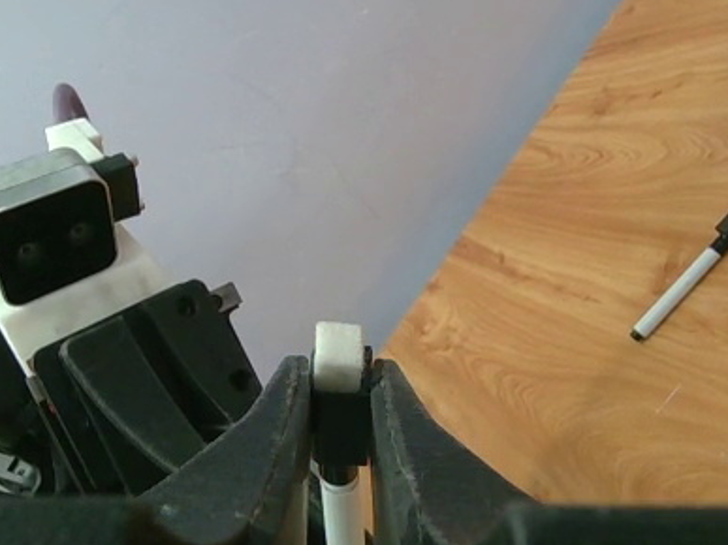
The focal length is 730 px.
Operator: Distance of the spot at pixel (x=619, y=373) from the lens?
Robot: Depth: 45.8 cm.
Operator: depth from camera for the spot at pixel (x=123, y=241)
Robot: 26.2 cm or so.
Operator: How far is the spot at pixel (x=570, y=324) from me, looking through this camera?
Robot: It's about 53.1 cm away.
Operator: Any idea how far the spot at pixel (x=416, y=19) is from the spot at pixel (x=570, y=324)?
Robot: Straight line: 41.2 cm.
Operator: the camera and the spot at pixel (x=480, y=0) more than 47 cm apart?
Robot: yes
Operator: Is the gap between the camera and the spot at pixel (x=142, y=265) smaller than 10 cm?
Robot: no
